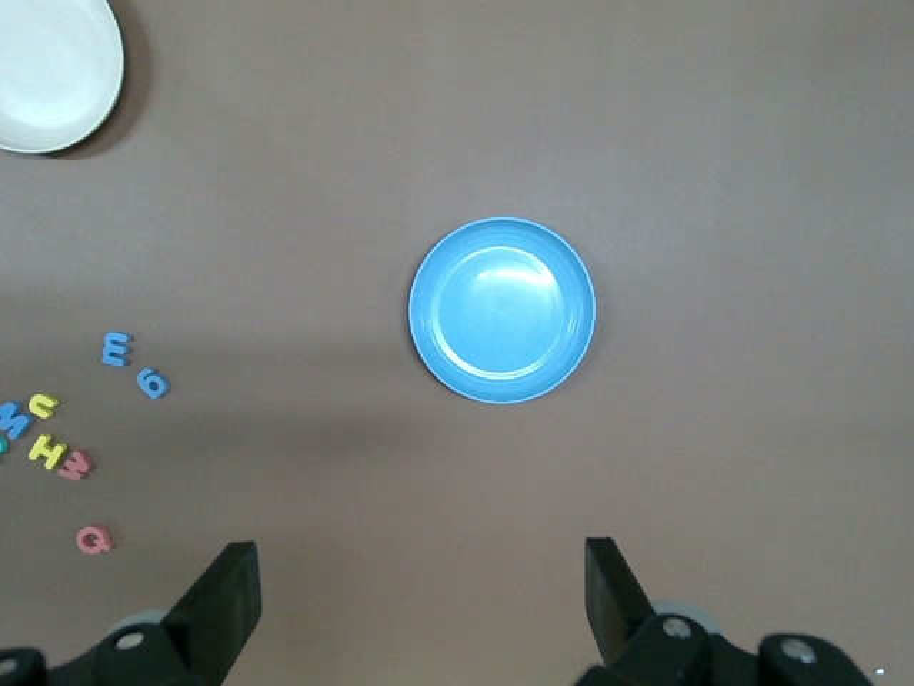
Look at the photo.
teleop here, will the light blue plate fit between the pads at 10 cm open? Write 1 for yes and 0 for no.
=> 0
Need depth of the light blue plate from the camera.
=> Its depth is about 60.5 cm.
